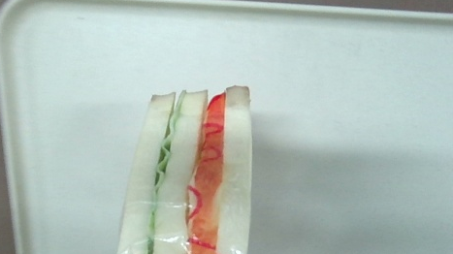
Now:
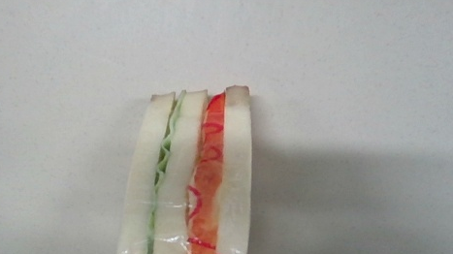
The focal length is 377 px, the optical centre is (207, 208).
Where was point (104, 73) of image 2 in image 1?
hidden
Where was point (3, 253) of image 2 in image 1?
[111, 247]
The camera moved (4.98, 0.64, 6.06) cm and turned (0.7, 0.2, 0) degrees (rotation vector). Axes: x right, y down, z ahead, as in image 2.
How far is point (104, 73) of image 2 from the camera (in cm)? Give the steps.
In image 1: hidden, so can't triangulate
Depth ≈ 19.3 cm
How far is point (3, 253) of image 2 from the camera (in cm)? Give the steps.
In image 1: (111, 247)
Lens distortion: small
Corrected for the turn = (111, 247) rotated by (-0.7, -0.2, 0) degrees = (109, 252)
Disparity in x = 109 − 3 = 106 px
Pixels from centre = 109 − 207 = -98 px
Depth = (focal length × move right − pixels from centre × move ahead) / disparity = (377 × 4.98 − (-98) × 6.06) / 106 = (1877.46 − (-593.88)) / 106 = 2471.34 / 106 = 23.3 cm
